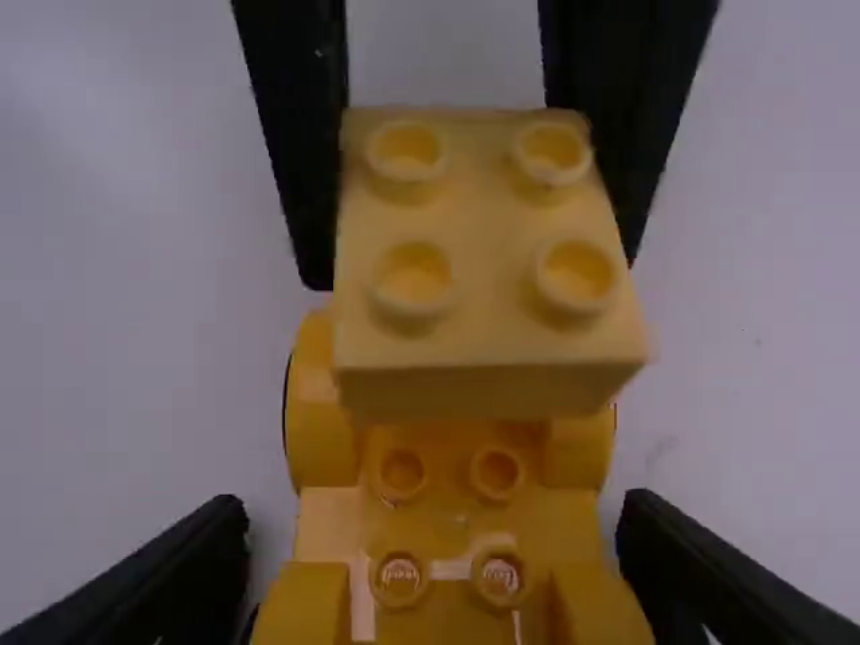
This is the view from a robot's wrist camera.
Please state the horizontal and vertical adjustment that aligns the gripper's axis with the pale-yellow square plastic block @ (485, 324).
Answer: Right by 0.5 centimetres; up by 5.0 centimetres
In the wrist camera's image, what's the vertical gap between the yellow wheeled chassis @ (449, 518) and the gripper's pointing direction?
Answer: Up by 0.9 centimetres
What's the camera depth reading for the yellow wheeled chassis @ (449, 518)?
Answer: About 8.3 centimetres
